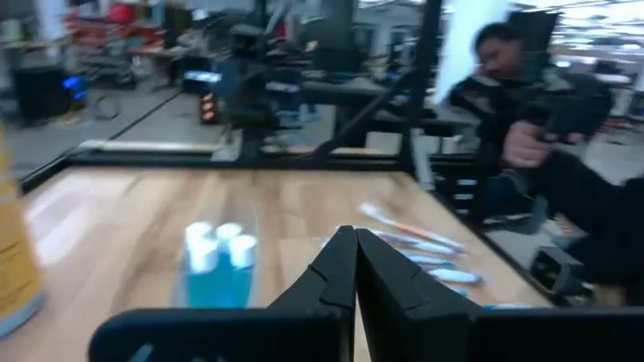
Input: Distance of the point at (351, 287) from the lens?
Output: Roughly 6.7 cm
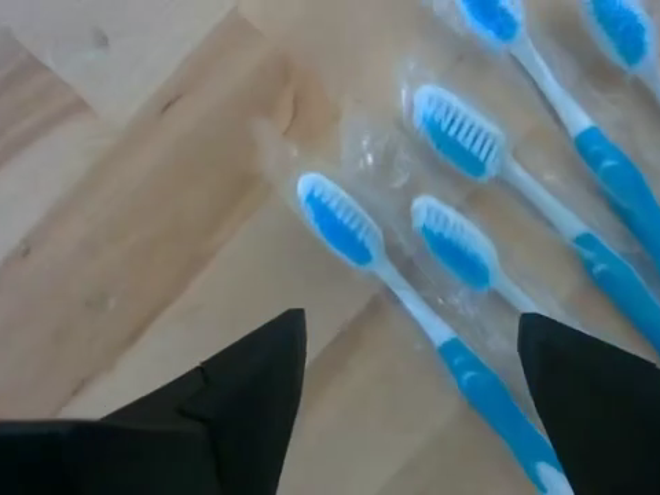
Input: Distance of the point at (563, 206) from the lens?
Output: Roughly 16.8 cm
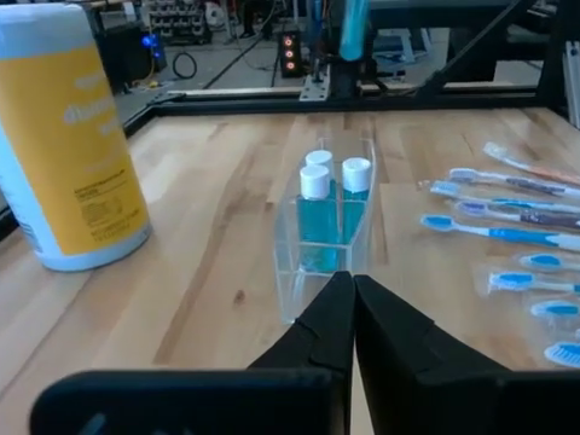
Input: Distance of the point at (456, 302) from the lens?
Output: Roughly 32.3 cm
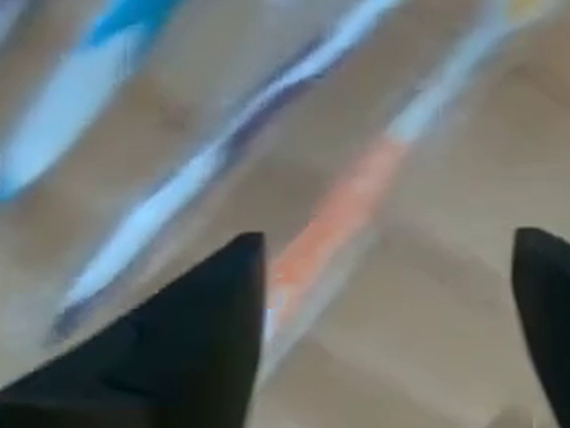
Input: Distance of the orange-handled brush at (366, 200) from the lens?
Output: Roughly 16.1 cm
